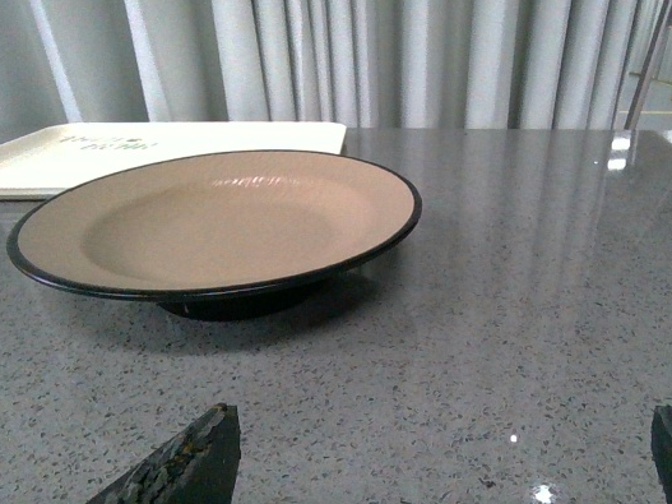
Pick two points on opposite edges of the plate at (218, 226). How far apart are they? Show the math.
Physical size ≈ 20.8 cm
Opposite edges: (11, 260), (420, 206)
Size in pixels = sqrt((420 - 11)^2 + (260 - 206)^2) = 413 px
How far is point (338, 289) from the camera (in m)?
0.313
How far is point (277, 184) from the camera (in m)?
0.378
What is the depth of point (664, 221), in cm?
41.0
